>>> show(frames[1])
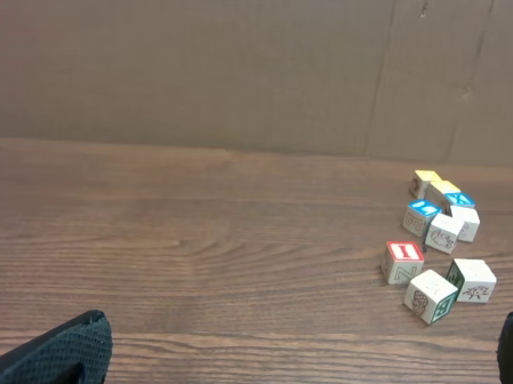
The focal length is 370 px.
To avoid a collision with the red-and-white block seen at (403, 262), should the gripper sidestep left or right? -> left
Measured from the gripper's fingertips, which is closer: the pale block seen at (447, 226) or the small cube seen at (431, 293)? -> the small cube
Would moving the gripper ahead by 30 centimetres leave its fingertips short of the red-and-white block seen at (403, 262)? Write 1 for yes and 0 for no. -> 0
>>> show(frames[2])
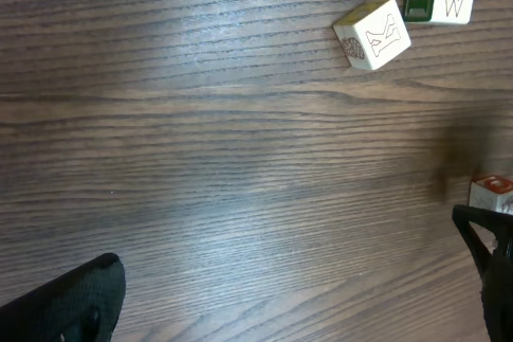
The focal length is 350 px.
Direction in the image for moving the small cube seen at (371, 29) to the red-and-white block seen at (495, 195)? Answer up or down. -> down
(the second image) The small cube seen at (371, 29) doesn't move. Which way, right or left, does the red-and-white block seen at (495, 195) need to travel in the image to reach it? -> left
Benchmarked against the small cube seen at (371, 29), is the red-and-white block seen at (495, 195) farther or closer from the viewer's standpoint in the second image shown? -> farther
